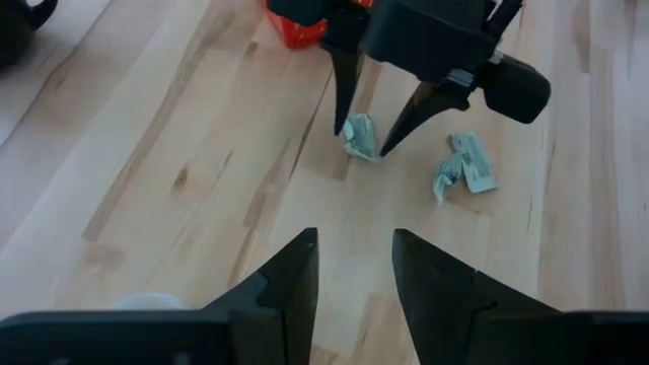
[request] how much sideways and how much vertical for the gripper to target the red basket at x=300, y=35
Answer in a sentence.
[reply] Go 1.4 inches to the left and 3.3 inches up.
[request] The red basket: how far in front of the fingers, along the direction the hand points? Tell me briefly.
[reply] 9.5 inches forward.
